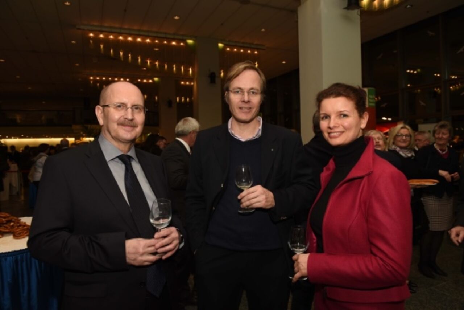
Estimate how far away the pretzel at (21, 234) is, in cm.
244.1
